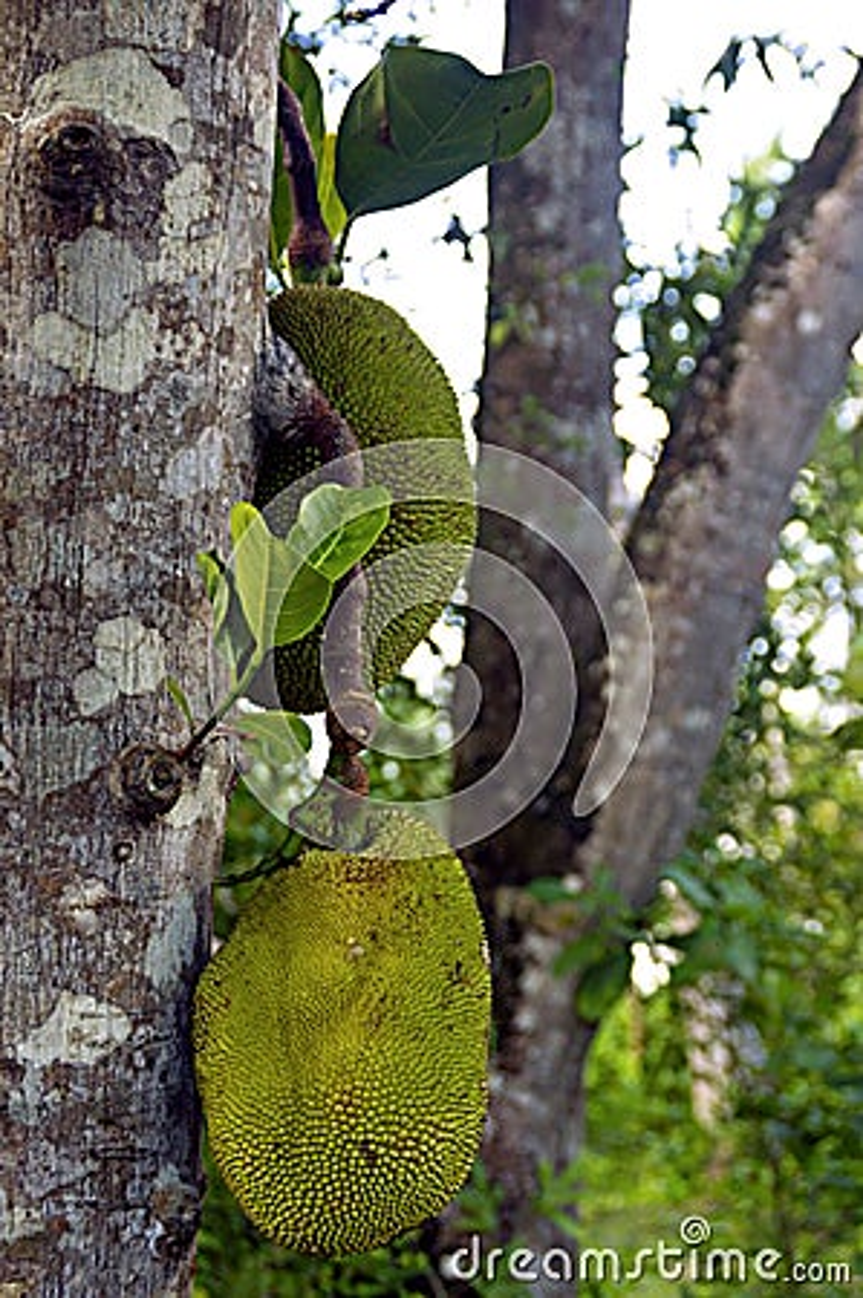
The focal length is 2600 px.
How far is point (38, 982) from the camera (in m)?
1.627
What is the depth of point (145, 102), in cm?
170.3
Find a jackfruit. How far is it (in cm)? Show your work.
Pixel: (350, 1045)
Opposite edges: (316, 1247), (396, 820)
Size in pixels = √((396 − 316)² + (1247 − 820)²) = 434 px
Physical size ≈ 29.0 cm
Distance = focal length × physical size ÷ size in pixels = 2600 × 29.0 ÷ 434 = 173.7 cm
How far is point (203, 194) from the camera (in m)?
1.725
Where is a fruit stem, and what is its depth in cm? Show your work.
Pixel: (304, 194)
Opposite edges: (284, 82), (316, 281)
Size in pixels = √((316 − 284)² + (281 − 82)²) = 202 px
Physical size ≈ 15.5 cm
Distance = focal length × physical size ÷ size in pixels = 2600 × 15.5 ÷ 202 = 199.5 cm
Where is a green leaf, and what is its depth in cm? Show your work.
Pixel: (316, 137)
Opposite edges: (278, 272), (301, 50)
Size in pixels = √((301 − 278)² + (272 − 50)²) = 223 px
Physical size ≈ 18.2 cm
Distance = focal length × physical size ÷ size in pixels = 2600 × 18.2 ÷ 223 = 212.2 cm
